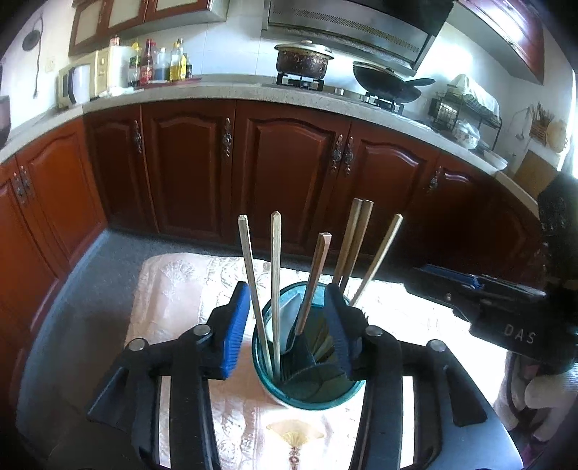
Please estimate how far pixel (x=435, y=213) lies from pixel (x=324, y=365). Use mm. No need to be exact.
Answer: 973 mm
From where this photo was taken, how far away is pixel (x=253, y=417)? Use mm. No need to be exact.
Answer: 211 mm
Give me the range from the camera to pixel (x=435, y=213). Use mm. No need to be exact.
Answer: 867 mm
Calculate the distance from pixel (x=422, y=102) to pixel (x=403, y=312). Use mm. No need to be exact.
Answer: 1326 mm
I want to know how far pixel (x=403, y=312) is from the camera. Use mm. No need to be exact.
Answer: 327 mm
Which object, pixel (x=422, y=102) or pixel (x=324, y=365), has more distance to the camera?
Answer: pixel (x=422, y=102)
need distance pixel (x=248, y=78) to pixel (x=253, y=417)
Use mm. No need to be exact.
Answer: 1296 mm
How far does the camera sit from pixel (x=374, y=249)? Use mm. No need to be exact.
Answer: 1026 mm
